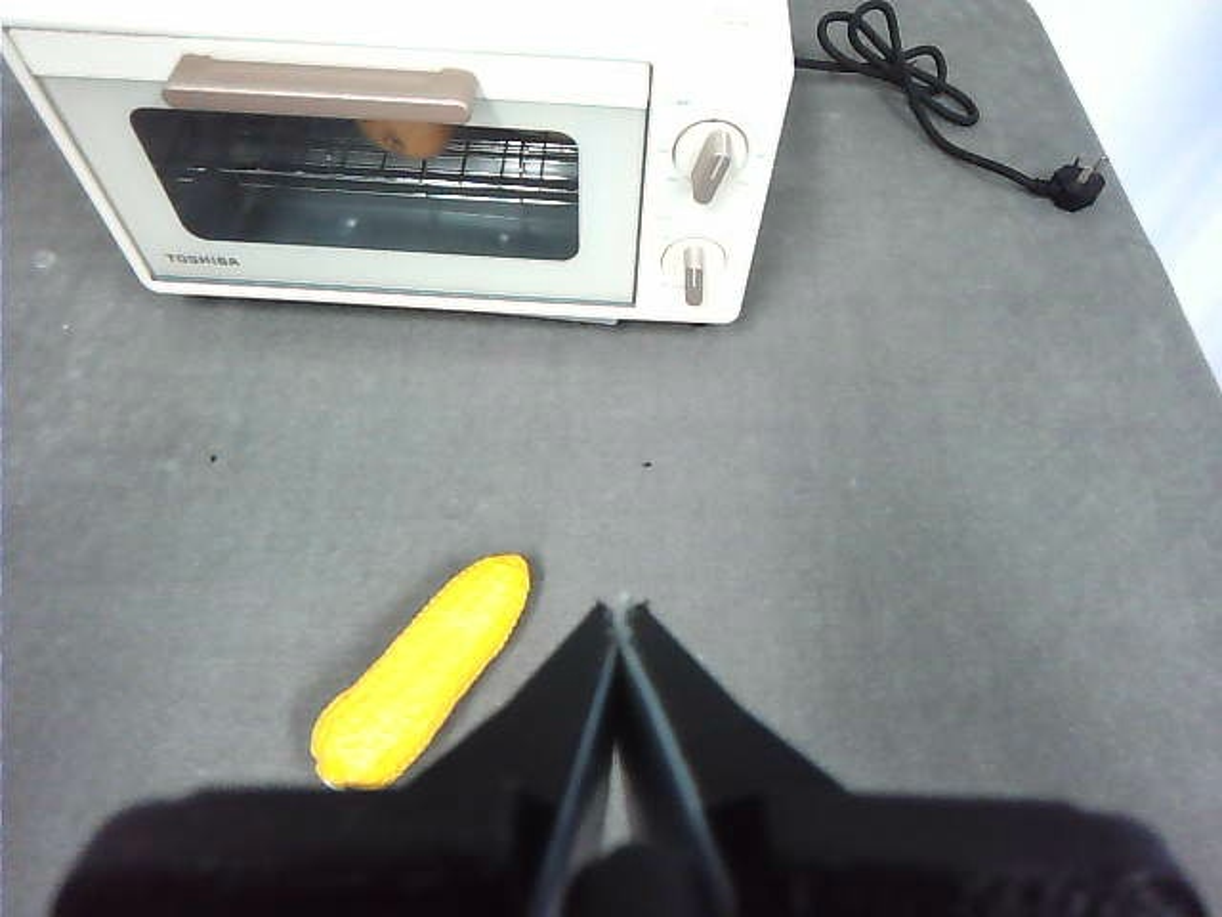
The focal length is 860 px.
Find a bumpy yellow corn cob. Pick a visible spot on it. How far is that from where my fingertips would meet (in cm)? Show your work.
Where the fingertips would meet: at (625, 621), depth ≈ 13.4 cm
Bumpy yellow corn cob: at (384, 721), depth ≈ 37.3 cm
Forward = object depth - fingertip depth = 37.3 - 13.4 = 23.9 cm
Right of the fingertips ≈ -10.4 cm
Down from the fingertips ≈ 8.9 cm
Distance = √(forward² + right² + down²) = √(23.9² + (-10.4)² + 8.9²) = 27.5 cm
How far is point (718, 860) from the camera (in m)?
0.070
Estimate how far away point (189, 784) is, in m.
0.398
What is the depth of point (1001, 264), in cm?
61.3
